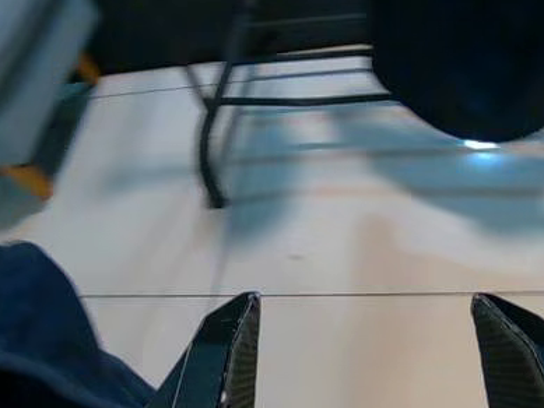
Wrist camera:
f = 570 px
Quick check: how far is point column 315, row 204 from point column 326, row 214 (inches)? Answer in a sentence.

Point column 315, row 204 and point column 326, row 214 sit about 1.3 in from each other.

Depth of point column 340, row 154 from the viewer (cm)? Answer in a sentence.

Point column 340, row 154 sits 103.0 cm from the camera.

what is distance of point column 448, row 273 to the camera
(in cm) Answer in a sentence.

The estimated depth of point column 448, row 273 from the camera is 83.0 cm.

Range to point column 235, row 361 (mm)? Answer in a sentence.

In camera coordinates, point column 235, row 361 has a depth of 86 mm.

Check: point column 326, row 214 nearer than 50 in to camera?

yep

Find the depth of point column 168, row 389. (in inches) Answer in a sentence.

The camera is separated from point column 168, row 389 by 3.2 in.

